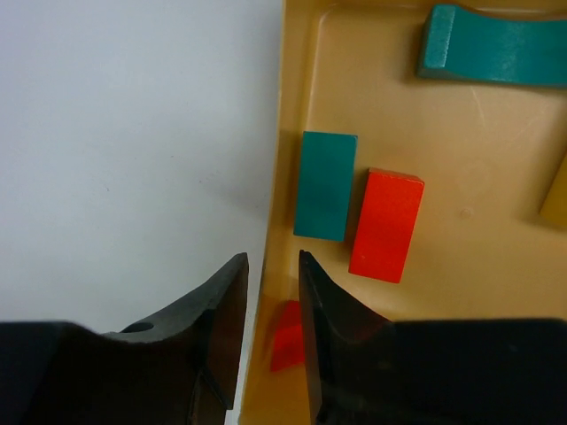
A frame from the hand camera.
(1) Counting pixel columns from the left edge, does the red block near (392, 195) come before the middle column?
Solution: No
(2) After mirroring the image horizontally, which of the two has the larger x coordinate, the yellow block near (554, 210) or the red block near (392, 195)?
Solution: The red block
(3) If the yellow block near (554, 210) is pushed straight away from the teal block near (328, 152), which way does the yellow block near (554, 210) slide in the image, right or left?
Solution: Right
